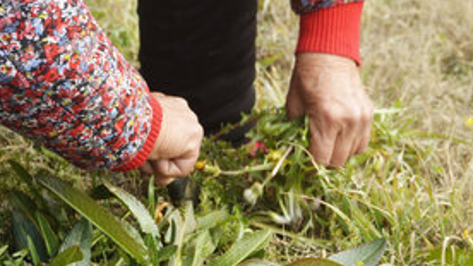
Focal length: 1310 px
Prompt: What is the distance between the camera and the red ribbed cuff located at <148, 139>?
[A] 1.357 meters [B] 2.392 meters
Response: A

